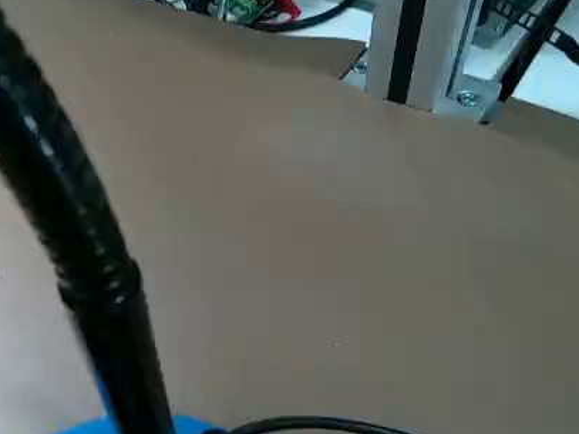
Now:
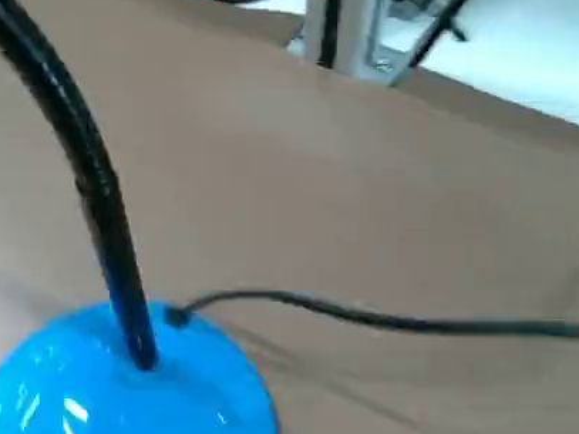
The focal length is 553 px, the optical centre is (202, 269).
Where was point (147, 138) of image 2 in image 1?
[177, 193]
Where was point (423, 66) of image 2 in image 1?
[520, 98]
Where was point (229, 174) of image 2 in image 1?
[284, 238]
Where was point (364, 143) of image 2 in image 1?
[456, 196]
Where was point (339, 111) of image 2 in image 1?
[418, 156]
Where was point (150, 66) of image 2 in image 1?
[179, 105]
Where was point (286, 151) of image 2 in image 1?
[355, 208]
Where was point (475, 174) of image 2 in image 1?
out of view
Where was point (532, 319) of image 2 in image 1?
out of view
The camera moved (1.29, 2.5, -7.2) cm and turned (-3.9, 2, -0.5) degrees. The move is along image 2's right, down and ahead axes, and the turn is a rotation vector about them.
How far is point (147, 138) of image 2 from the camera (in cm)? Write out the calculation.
Match in image 1: (177, 193)
Lens distortion: small
Without the rotation = (177, 193) rotated by (3.9, -2, 0.5) degrees = (158, 154)
Shift in y = 154 - 138 = 16 px
Pixels from centre = 154 - 269 = -115 px
Depth = (focal length * move down - pixels from centre * move ahead) / shift = (553 * 2.5 - (-115) * (-7.2)) / 16 = (1382.5 - 828) / 16 = 554.5 / 16 = 34.7 cm
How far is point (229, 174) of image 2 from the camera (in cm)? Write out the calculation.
Match in image 1: (284, 238)
Lens distortion: small
Without the rotation = (284, 238) rotated by (3.9, -2, 0.5) degrees = (265, 201)
Shift in x = 265 - 229 = 36 px
Pixels from centre = 265 - 202 = 63 px
Depth = (focal length * move right - pixels from centre * move ahead) / shift = (553 * 1.29 - 63 * (-7.2)) / 36 = (713.37 - (-453.6)) / 36 = 1166.97 / 36 = 32.4 cm
